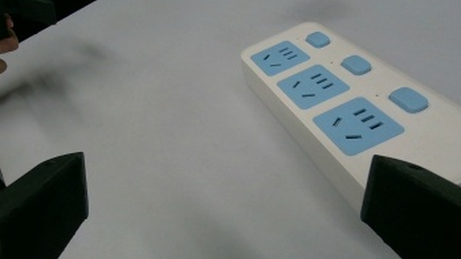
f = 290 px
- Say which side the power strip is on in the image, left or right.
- Right.
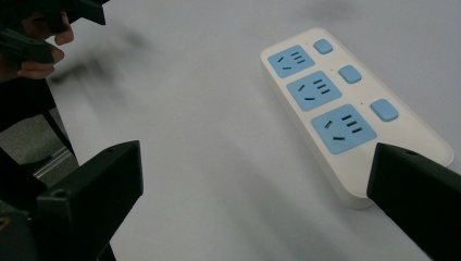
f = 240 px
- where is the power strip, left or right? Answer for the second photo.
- Right.
